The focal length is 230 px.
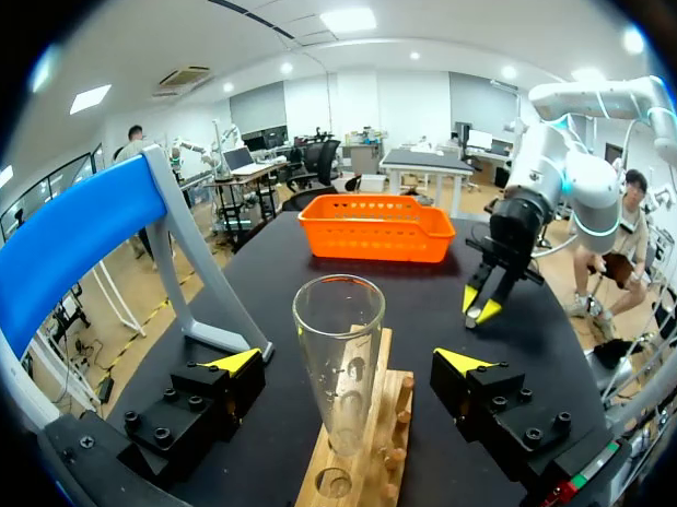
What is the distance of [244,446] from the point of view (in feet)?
0.531

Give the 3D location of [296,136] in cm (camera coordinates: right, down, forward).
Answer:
(-100.1, -281.9, 499.5)

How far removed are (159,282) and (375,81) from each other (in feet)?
16.740

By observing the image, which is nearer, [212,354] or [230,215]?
[212,354]

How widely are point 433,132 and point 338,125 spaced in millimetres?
2113

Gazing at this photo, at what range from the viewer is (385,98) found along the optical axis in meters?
4.059

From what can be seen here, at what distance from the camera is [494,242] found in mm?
276

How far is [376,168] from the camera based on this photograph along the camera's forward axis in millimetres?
3748

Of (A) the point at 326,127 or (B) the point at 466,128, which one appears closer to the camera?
(B) the point at 466,128

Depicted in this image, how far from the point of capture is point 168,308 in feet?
4.918

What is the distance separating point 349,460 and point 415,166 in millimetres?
1692

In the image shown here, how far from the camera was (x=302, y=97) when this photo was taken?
4488mm

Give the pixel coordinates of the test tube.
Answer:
(337,344)

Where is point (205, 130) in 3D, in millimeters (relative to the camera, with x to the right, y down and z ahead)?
(-3227, -3023, 4370)

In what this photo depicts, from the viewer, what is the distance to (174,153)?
6.421 feet

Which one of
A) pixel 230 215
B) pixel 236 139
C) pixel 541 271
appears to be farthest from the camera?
pixel 236 139

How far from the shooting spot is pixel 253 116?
4.939 meters

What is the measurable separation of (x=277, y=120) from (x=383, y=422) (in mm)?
6093
